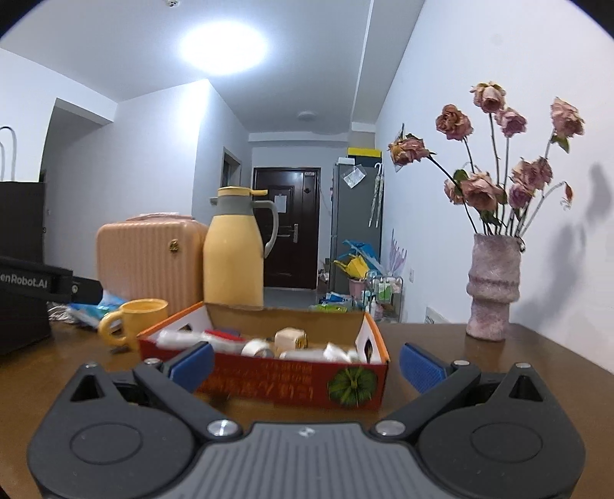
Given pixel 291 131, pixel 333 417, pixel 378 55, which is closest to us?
pixel 333 417

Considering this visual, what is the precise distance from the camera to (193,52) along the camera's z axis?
195.7 centimetres

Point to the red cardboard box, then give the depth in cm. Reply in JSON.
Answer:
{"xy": [269, 384], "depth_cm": 32.1}

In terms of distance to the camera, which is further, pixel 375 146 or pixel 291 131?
pixel 291 131

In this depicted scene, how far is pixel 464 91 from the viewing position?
95.0 centimetres

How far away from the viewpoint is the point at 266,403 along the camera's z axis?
1.075 ft

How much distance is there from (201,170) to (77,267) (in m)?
2.127

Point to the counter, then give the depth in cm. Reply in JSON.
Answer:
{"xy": [543, 358], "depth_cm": 42.2}

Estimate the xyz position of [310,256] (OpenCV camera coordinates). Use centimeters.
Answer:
(4.4, -34.9, 481.9)

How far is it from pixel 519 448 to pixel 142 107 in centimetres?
386.0

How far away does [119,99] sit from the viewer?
8.256 ft

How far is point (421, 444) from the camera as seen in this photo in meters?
0.049

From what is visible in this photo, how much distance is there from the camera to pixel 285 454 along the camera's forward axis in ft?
0.156

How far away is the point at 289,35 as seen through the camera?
184.8cm

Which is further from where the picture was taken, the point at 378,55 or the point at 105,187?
the point at 105,187

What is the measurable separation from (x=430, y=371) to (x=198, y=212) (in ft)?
10.289

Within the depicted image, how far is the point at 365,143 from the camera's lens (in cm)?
353.7

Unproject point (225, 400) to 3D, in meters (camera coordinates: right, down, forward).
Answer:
(-0.105, 0.156, 0.327)

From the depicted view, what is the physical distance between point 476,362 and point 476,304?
187 millimetres
